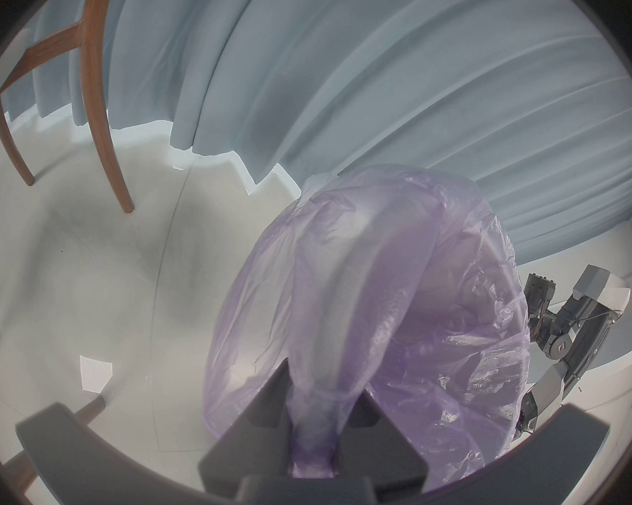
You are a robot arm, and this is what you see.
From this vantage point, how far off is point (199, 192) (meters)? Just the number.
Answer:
0.432
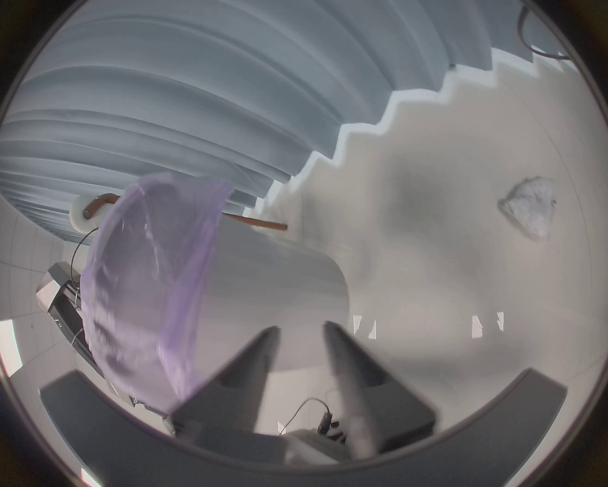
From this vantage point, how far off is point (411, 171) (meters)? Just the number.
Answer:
0.344
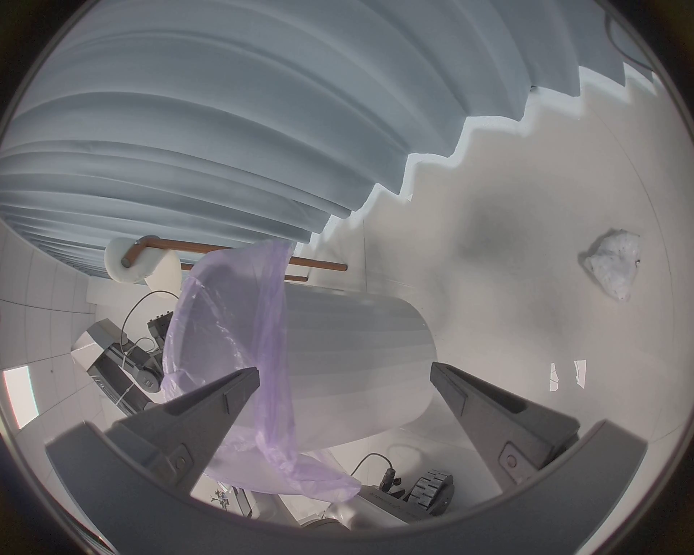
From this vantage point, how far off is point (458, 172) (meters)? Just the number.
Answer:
0.411
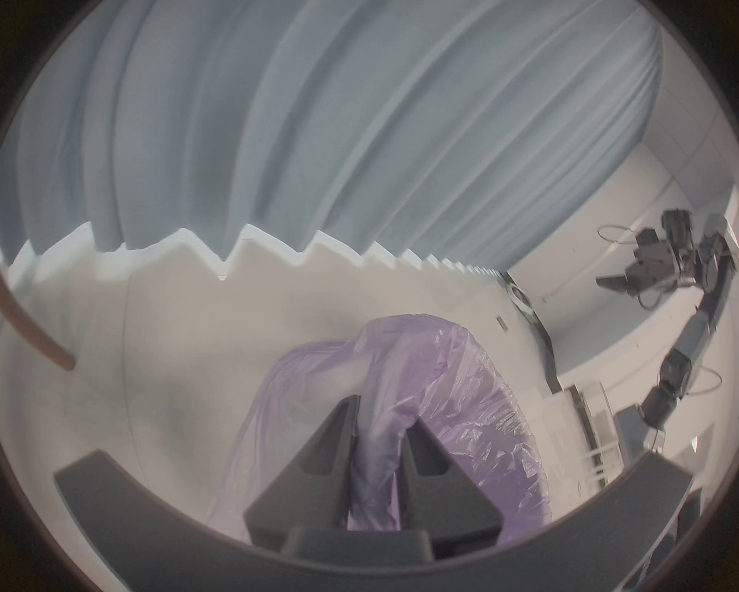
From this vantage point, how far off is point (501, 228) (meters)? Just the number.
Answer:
1.039
